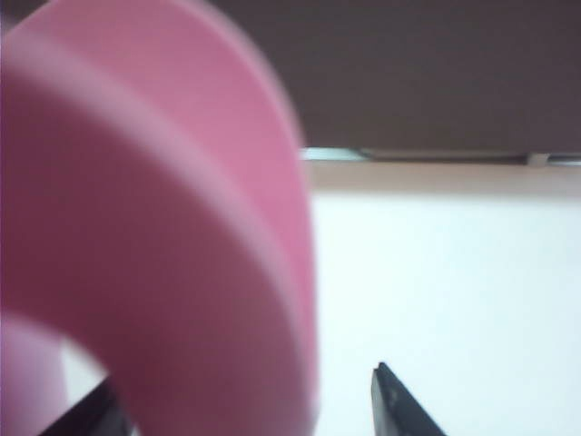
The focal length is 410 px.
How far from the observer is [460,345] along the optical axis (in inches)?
11.11

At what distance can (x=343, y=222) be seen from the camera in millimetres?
431

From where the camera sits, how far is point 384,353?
277 mm

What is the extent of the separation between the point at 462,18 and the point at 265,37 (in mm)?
230

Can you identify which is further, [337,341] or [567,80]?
[567,80]

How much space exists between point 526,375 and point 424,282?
0.334ft

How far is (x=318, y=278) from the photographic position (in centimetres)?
33.7

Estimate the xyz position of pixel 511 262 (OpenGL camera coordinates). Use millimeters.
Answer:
(191, -40, -367)

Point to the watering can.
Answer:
(162, 228)

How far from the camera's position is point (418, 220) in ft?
1.426

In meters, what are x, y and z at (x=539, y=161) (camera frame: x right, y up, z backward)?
(0.329, 0.075, -0.559)

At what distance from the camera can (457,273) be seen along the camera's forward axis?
0.352m

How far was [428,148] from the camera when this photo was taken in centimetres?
56.0

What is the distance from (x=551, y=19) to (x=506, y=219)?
0.238 m

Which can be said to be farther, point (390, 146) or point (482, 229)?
point (390, 146)

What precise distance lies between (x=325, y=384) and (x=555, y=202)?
36.7 cm

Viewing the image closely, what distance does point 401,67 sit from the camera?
0.509m

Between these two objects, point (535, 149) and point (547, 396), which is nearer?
point (547, 396)
